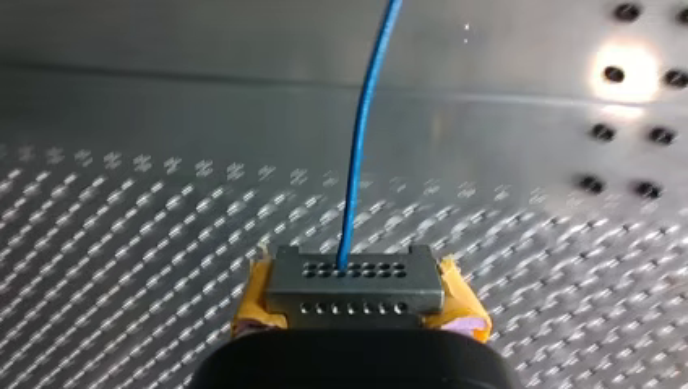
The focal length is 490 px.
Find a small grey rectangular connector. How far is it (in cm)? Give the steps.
Position in the image: (378, 295)
Endpoints: (268, 286), (440, 286)
Size in pixels = 440 - 268 = 172 px
Physical size: about 4.0 cm
Depth = focal length * physical size / size in pixels = 490 * 4.0 / 172 = 11.4 cm
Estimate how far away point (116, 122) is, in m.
0.30
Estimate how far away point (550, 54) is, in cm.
25.3
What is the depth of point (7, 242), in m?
0.34
